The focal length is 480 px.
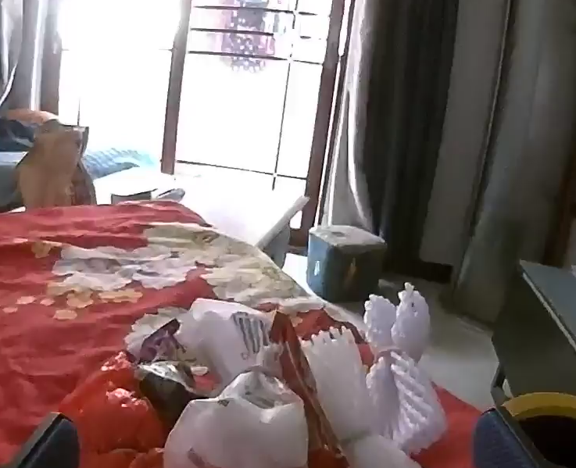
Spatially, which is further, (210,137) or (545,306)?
(210,137)

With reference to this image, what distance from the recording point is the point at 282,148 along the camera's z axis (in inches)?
99.96

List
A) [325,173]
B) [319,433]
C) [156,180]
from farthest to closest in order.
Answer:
[325,173], [156,180], [319,433]

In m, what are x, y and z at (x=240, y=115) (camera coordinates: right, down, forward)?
(-0.251, -0.642, 2.531)

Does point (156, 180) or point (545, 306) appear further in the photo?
point (156, 180)

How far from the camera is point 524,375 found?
43.74 inches

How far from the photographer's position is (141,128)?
101.83 inches

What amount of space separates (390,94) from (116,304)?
175.3cm

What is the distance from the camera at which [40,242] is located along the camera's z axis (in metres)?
0.55

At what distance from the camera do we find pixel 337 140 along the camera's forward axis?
7.239 feet

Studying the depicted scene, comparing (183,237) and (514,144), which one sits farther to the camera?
(514,144)

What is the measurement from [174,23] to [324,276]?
157.0 centimetres

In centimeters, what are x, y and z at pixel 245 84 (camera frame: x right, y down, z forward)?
(-22.2, -80.0, 248.2)

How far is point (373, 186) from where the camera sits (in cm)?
207.8

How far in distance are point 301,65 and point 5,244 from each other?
2.11 m

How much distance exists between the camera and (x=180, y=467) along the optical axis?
19.2 centimetres

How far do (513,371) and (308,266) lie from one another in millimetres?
1045

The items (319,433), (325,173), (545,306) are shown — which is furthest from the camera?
(325,173)

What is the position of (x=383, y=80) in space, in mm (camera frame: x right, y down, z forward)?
(401, -655, 1939)

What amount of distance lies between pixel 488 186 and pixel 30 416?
1.89 metres

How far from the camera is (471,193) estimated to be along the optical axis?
210.5 centimetres

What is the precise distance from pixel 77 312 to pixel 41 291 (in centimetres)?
6.5

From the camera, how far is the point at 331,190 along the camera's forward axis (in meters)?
2.22
